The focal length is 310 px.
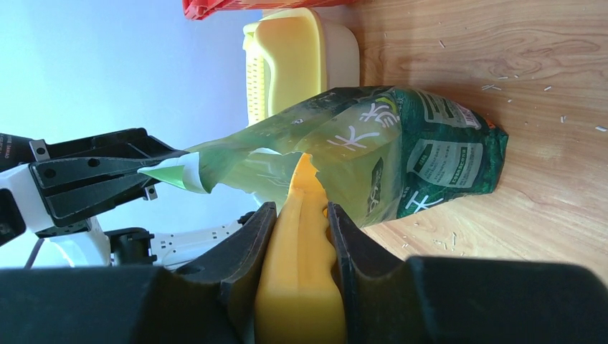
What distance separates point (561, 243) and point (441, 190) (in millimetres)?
106

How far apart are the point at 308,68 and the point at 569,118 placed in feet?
0.948

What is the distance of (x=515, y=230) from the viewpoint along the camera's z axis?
11.66 inches

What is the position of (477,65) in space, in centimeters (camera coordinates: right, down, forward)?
(17.9, -10.6, 30.8)

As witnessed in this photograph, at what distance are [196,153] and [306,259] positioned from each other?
178 millimetres

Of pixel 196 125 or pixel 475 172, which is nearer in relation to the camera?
pixel 475 172

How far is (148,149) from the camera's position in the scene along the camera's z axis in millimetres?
309

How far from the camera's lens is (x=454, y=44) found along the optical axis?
328mm

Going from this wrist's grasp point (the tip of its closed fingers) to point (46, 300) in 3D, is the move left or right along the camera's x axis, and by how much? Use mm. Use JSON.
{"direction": "left", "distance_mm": 21}

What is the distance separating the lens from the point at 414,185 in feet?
0.882

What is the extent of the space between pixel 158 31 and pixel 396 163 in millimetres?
792

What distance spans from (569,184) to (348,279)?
28.2 cm

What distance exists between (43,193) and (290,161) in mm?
220

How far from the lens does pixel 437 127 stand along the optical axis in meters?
0.260

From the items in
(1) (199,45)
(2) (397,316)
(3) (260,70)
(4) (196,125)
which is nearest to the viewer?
(2) (397,316)

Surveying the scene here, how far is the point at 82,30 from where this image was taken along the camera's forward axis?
727mm

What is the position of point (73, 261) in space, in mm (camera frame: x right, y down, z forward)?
(-368, 148, 492)

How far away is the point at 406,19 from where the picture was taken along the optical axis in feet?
1.257

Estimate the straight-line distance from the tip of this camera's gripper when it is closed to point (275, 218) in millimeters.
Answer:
22

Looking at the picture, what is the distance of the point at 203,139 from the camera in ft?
3.067

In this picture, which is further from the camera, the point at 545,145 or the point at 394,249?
the point at 394,249

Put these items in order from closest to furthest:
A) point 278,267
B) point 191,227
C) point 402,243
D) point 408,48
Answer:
point 278,267 < point 408,48 < point 402,243 < point 191,227

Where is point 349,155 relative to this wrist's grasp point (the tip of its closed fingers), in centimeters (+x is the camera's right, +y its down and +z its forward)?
(4.0, -2.8, 6.7)

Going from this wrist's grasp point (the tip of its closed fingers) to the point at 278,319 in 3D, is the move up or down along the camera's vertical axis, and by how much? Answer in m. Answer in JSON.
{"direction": "down", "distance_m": 0.018}

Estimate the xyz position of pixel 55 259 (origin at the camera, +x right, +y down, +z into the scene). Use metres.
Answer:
(-0.605, 0.219, 0.750)

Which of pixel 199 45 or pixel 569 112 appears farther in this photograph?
pixel 199 45

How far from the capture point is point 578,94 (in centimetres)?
23.8
